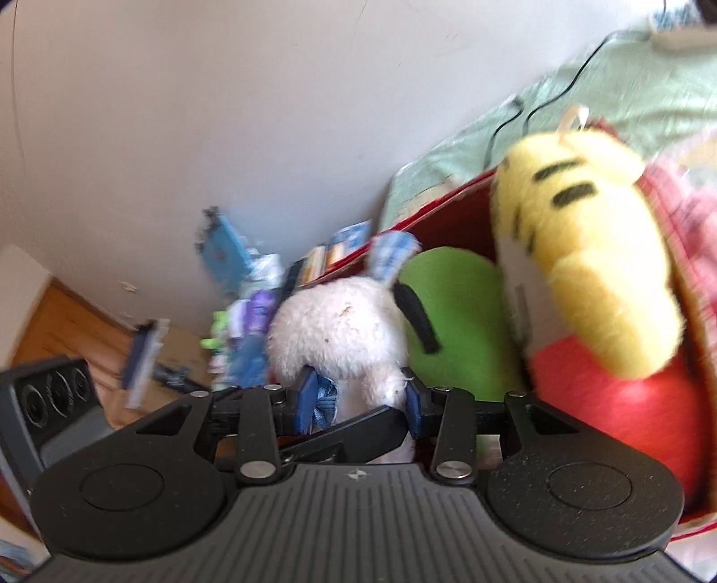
In the real scene, the white plush rabbit at <336, 332> and the spot at <447, 329> are separated by 2.1 inches, point to point.
In the depth comparison of the spot at <447, 329> and the white plush rabbit at <336, 332>, the closer one is the white plush rabbit at <336, 332>.
Out of the spot at <428, 37> and the spot at <157, 78>, closest to the camera is the spot at <428, 37>.
Looking at the spot at <549, 90> and the spot at <222, 115>, the one further back is the spot at <222, 115>.
The estimated depth of the spot at <350, 333> from the camera is 5.1 inches.
